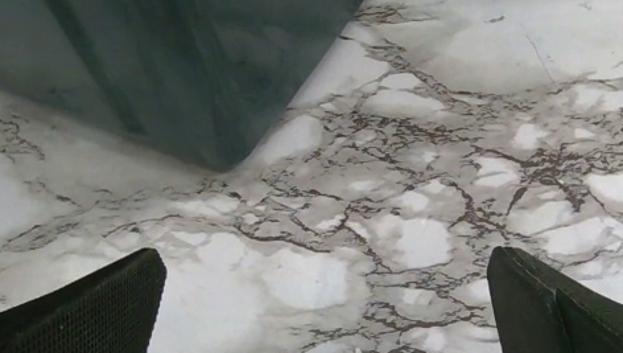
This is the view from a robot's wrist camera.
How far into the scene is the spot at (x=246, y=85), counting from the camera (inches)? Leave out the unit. 8.2
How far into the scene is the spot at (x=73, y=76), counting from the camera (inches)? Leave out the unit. 8.2
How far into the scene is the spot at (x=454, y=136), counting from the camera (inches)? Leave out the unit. 9.4
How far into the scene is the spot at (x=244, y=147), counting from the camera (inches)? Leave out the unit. 8.9
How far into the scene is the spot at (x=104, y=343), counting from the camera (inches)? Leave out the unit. 4.6
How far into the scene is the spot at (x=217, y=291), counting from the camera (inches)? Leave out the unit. 8.3
